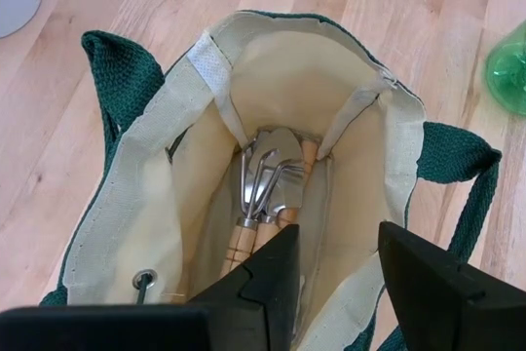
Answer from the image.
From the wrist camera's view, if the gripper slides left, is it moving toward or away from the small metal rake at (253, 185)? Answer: Toward.
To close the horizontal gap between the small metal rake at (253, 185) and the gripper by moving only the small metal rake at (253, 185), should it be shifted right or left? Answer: Right.
